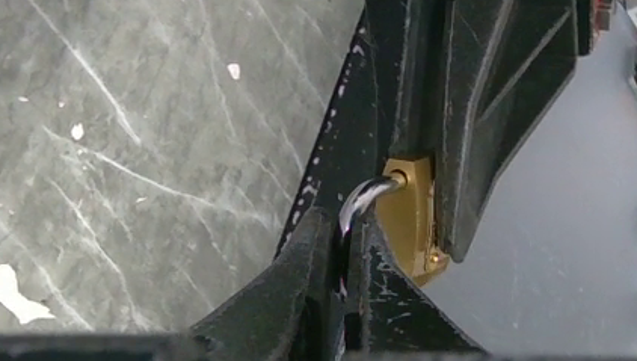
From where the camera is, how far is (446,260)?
0.18 m

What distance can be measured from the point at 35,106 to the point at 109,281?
0.09m

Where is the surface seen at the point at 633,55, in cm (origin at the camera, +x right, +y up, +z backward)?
(43.1, 17.1, -84.9)

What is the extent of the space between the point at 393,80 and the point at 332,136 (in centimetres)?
27.8

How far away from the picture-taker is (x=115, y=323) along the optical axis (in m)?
0.33

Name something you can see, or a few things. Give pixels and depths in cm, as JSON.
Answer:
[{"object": "shackle", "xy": [367, 201], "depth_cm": 15.0}]

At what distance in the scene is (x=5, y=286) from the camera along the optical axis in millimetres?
302

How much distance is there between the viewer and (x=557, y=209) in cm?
63.4

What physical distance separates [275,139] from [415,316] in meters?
0.33

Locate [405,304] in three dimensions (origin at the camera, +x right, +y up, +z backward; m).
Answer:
(0.012, -0.017, -0.092)

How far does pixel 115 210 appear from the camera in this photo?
341 millimetres

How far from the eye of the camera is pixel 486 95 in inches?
6.53

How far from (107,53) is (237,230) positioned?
0.397ft

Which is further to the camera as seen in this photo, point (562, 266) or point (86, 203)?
point (562, 266)

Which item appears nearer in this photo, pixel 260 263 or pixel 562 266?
pixel 260 263

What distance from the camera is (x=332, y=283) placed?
0.357ft

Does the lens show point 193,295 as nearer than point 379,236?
No

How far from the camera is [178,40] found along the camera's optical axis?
1.256ft
